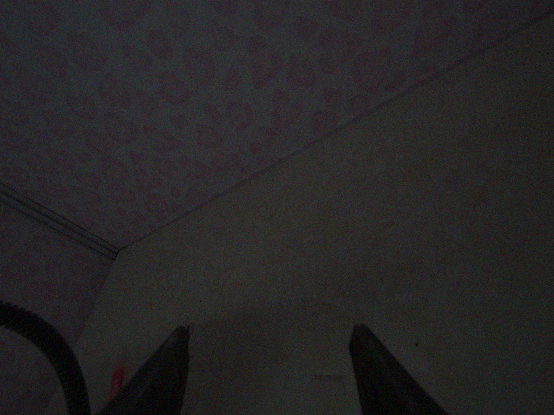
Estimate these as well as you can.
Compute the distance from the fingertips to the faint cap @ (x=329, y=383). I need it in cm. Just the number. 21.6
